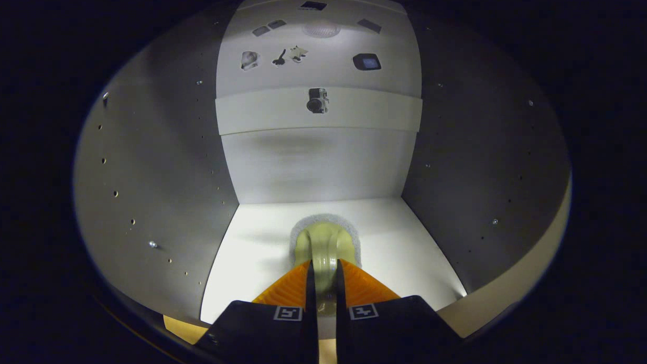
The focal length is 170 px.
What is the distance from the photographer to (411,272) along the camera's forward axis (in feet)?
0.572

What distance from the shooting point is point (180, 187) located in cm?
15.0

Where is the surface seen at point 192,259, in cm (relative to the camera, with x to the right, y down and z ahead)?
(-16.4, 10.9, 14.6)

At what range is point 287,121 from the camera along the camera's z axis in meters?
0.240

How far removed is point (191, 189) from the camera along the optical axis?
0.172 m

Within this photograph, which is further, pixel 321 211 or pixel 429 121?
pixel 321 211

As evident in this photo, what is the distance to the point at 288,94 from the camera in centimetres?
21.9

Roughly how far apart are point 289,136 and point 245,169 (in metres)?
0.102

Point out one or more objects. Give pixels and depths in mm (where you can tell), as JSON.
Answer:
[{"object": "white cross rail", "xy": [374, 111], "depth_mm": 240}, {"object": "pale green brush", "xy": [326, 245], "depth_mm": 144}, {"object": "round light", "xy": [321, 29]}, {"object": "back wall", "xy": [316, 166], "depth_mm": 284}, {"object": "cabinet floor", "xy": [405, 250], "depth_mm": 209}, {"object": "small dark fitting", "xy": [317, 100], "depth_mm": 227}]

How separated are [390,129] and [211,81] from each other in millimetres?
308

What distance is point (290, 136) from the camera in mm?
253

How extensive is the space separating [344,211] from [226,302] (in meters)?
0.249

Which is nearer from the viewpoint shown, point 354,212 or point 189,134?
point 189,134

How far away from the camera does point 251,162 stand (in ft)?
0.886

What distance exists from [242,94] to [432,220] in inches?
14.67

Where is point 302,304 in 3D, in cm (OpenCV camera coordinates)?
(-1.2, 7.7, 7.1)

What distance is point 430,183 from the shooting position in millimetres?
235

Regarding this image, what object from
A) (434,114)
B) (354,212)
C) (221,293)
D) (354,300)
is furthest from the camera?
(354,212)
